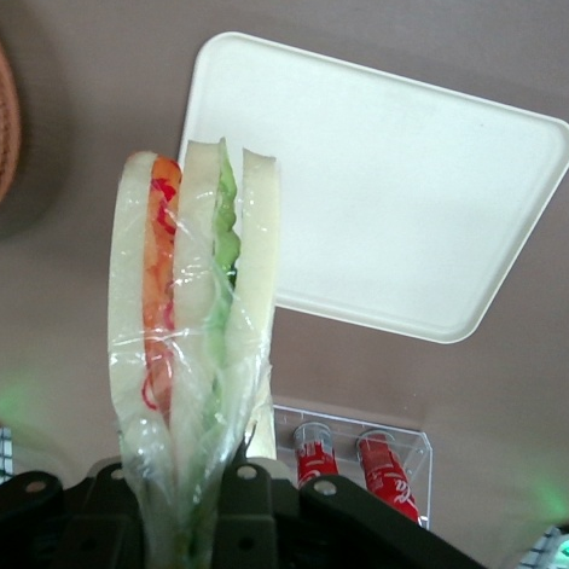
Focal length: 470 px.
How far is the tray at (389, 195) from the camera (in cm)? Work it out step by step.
Real span ~ 27.0 cm
Opposite edges: (328, 317), (394, 75)
Span in pixels = sqrt((394 - 328)**2 + (317 - 75)**2) = 251 px
Depth = focal length * real span / span in pixels = 470 * 27.0 / 251 = 50.6 cm
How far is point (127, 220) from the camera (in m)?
0.144
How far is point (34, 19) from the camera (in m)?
0.433
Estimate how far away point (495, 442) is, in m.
0.647
